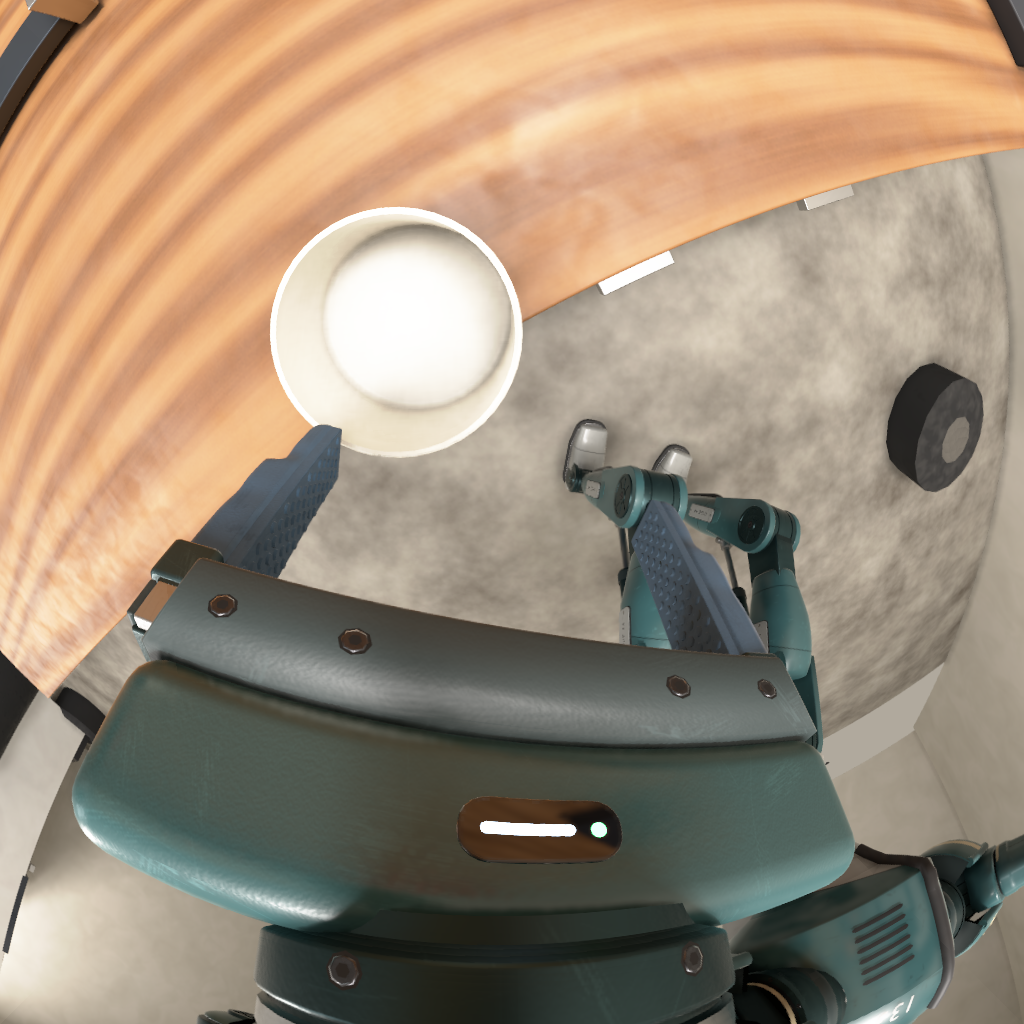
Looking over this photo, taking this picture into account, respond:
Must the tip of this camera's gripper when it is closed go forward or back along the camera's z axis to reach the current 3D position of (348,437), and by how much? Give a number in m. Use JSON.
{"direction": "forward", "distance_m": 0.025}

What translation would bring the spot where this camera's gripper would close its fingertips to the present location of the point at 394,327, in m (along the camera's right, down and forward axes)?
(-0.053, -0.083, 0.048)

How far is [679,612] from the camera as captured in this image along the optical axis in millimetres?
121

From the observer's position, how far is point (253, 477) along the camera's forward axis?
0.332ft

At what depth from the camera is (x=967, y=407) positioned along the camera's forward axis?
88.7 cm

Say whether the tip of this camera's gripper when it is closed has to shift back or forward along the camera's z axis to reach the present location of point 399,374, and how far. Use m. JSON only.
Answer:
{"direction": "forward", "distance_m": 0.062}

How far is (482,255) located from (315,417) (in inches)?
4.19

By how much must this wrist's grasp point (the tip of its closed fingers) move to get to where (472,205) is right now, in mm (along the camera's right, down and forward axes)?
(-13, -135, 20)

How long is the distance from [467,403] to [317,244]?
0.331 feet

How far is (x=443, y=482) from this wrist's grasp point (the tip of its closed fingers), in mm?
1079

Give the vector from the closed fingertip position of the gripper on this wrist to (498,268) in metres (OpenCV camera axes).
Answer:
(0.001, -0.077, -0.012)

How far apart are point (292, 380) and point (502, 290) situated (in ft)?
0.344

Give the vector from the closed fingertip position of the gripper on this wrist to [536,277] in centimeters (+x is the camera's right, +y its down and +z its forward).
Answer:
(1.7, -10.5, 4.1)

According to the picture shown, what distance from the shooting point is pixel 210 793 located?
3.2 cm

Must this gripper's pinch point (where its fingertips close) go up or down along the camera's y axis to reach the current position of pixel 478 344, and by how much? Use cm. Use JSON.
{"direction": "up", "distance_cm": 7.4}

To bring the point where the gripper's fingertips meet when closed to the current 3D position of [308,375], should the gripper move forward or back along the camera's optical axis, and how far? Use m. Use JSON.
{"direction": "forward", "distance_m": 0.025}

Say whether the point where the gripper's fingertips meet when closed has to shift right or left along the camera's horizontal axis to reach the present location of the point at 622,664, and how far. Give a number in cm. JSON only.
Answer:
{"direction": "right", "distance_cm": 2.3}

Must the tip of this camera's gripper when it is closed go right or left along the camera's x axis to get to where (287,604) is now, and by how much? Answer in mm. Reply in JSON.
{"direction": "left", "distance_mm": 27}

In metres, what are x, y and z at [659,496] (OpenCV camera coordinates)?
(0.231, -0.024, 0.667)

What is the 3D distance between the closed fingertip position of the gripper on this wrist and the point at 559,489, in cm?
109.4
